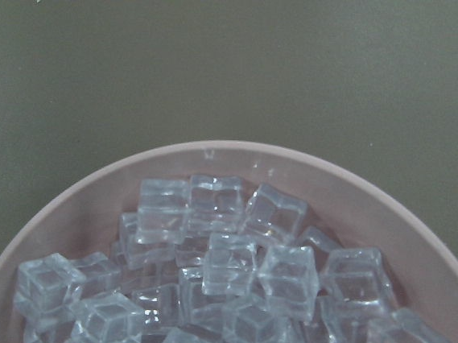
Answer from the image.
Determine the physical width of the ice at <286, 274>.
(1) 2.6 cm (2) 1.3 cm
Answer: 1
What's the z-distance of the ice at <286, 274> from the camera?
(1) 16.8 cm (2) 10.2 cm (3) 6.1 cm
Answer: 1
